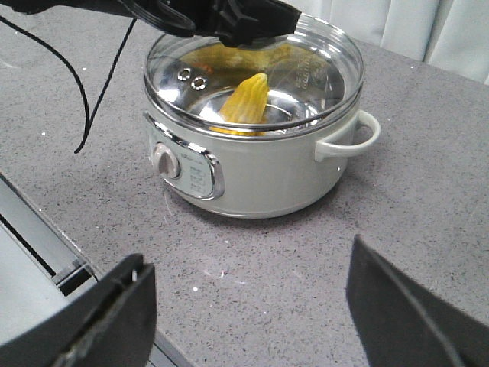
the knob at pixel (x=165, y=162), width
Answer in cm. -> 3.4
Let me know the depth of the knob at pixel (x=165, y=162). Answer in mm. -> 382
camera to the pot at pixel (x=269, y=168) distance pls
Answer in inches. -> 14.0
